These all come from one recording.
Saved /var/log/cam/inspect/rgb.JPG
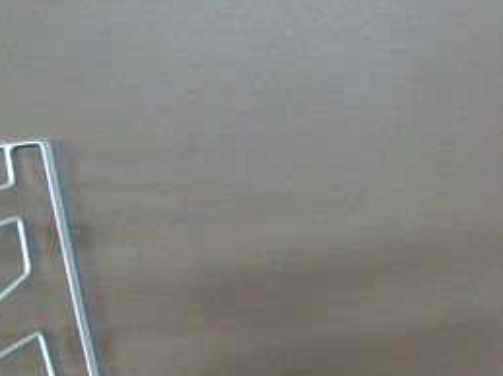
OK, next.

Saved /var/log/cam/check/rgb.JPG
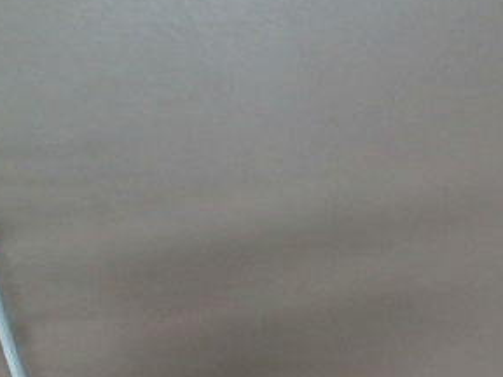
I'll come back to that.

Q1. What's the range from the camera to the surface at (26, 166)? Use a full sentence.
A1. The surface at (26, 166) has a depth from the camera of 52.8 centimeters.

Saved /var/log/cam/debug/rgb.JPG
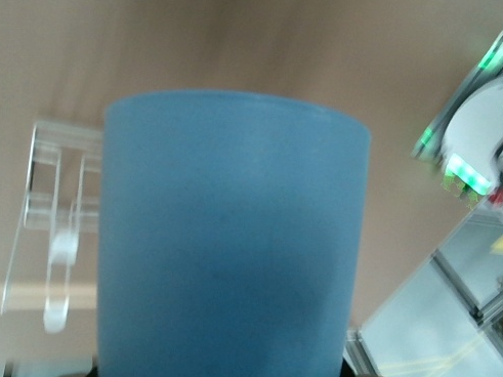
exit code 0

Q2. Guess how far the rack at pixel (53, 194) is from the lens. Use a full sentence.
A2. From the look of it, the rack at pixel (53, 194) is 48.1 centimeters from the camera.

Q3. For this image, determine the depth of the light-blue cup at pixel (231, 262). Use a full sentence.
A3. The light-blue cup at pixel (231, 262) has a depth from the camera of 8.6 centimeters.

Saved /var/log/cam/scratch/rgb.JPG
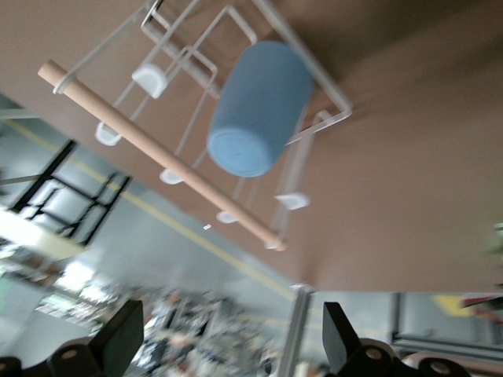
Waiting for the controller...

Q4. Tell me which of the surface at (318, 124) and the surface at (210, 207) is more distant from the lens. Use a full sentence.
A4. In terms of distance to the camera, between the surface at (318, 124) and the surface at (210, 207) the larger belongs to the surface at (210, 207).

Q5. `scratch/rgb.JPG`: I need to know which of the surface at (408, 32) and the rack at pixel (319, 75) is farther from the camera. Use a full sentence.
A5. Between the surface at (408, 32) and the rack at pixel (319, 75), the greater distance from the camera belongs to the rack at pixel (319, 75).

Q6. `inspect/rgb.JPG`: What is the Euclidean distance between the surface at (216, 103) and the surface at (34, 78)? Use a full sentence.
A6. The actual distance between the surface at (216, 103) and the surface at (34, 78) is close to 12.9 centimeters.

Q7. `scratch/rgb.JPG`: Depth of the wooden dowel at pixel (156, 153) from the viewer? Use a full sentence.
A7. The wooden dowel at pixel (156, 153) lies at roughly 24.8 centimeters from the camera.

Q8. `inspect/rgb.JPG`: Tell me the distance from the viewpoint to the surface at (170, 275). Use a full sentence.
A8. From where the picture was taken, the surface at (170, 275) is about 57.3 centimeters away.

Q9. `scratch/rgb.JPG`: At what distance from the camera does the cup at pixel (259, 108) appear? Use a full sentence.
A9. The cup at pixel (259, 108) has a depth from the camera of 24.0 centimeters.

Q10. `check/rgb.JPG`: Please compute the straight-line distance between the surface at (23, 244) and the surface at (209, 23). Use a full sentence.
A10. The distance of the surface at (23, 244) from the surface at (209, 23) is about 22.0 centimeters.

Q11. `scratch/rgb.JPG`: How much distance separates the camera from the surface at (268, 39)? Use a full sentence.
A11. Relative to the camera, the surface at (268, 39) sits at a depth of 31.7 centimeters.

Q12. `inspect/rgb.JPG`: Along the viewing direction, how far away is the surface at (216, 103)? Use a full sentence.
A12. The surface at (216, 103) appears at a camera distance of 54.9 centimeters.

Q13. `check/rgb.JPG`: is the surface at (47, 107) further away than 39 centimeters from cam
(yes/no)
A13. yes

